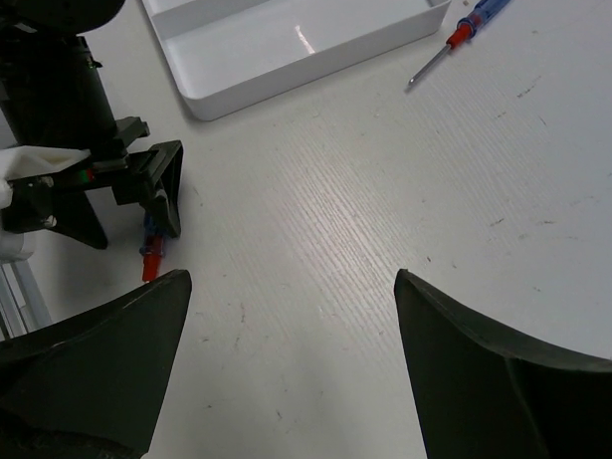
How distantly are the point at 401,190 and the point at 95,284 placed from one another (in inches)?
10.83

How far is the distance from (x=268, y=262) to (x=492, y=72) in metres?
0.278

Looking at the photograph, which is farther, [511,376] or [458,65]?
[458,65]

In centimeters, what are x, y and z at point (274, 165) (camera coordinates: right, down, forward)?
(-2.8, -5.7, 35.1)

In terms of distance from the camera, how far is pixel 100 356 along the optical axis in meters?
0.087

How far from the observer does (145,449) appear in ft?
0.368

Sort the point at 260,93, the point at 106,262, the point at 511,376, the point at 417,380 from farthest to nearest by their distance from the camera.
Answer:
the point at 260,93 → the point at 106,262 → the point at 417,380 → the point at 511,376

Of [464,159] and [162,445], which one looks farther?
[464,159]

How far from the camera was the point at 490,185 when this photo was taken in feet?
1.123

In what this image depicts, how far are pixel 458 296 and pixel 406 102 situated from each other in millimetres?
183

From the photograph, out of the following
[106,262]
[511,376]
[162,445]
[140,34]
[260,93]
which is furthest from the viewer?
[140,34]

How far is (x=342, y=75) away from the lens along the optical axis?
0.374 meters

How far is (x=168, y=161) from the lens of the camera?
267mm

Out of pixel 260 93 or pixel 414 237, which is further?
pixel 260 93

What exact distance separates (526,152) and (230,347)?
1.018 feet

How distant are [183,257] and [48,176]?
136 mm

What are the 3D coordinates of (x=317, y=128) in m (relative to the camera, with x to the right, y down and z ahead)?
(0.011, -0.092, 0.360)

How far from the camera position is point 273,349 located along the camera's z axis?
31.1 cm

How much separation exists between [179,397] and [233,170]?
0.638ft

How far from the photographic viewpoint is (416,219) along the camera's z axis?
336 mm

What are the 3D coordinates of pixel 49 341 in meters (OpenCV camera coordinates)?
(-0.054, 0.023, 0.080)

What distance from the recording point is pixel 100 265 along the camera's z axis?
332 mm

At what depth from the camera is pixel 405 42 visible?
37.6cm
